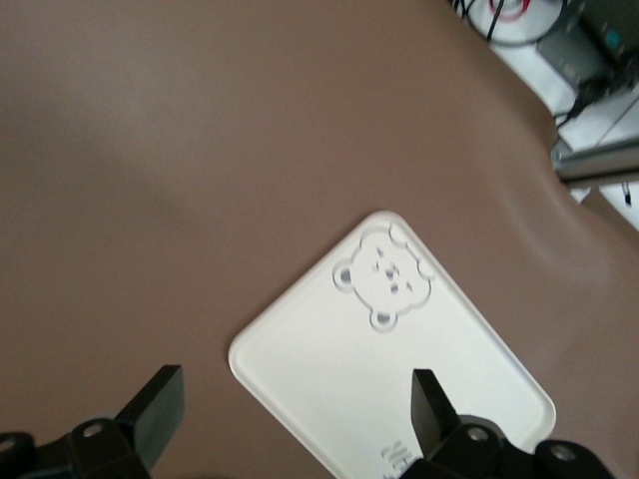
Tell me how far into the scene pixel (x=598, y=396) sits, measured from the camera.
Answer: Approx. 0.531 meters.
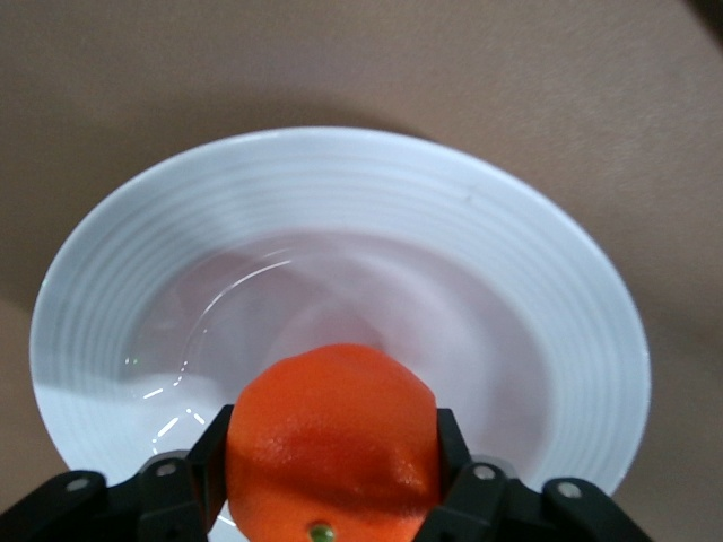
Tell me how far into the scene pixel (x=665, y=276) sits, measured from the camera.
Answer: Approx. 0.158 meters.
